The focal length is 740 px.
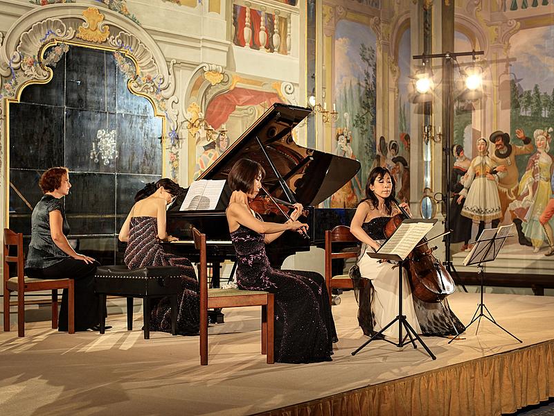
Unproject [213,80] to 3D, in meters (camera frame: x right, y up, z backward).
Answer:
(-0.71, 1.43, -8.31)

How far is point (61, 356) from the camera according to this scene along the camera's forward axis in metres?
4.87

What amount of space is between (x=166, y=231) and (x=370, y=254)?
2203 mm

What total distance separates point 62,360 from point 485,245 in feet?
9.83

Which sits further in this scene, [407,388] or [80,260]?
[80,260]

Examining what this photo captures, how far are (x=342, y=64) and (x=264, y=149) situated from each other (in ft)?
13.5

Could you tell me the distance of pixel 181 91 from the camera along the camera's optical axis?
8.08m

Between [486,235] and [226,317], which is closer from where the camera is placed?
[486,235]

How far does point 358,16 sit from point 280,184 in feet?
15.7

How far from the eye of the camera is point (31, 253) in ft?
19.3

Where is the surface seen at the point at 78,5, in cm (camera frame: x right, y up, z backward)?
(-192, 196, -718)

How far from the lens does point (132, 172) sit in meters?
7.72

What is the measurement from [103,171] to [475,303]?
13.6ft

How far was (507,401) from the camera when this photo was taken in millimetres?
4663

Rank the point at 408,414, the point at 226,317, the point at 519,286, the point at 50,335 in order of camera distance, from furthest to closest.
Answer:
the point at 519,286, the point at 226,317, the point at 50,335, the point at 408,414

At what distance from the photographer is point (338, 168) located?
697 centimetres

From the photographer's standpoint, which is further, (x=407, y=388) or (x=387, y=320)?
(x=387, y=320)

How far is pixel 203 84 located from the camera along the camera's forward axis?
8.26m

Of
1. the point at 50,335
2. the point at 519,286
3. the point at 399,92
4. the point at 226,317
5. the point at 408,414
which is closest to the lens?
the point at 408,414

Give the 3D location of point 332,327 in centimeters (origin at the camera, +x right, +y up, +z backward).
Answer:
(37, -80, -494)

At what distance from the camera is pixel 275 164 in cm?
650

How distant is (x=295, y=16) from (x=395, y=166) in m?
2.69

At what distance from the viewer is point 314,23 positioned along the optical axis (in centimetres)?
951
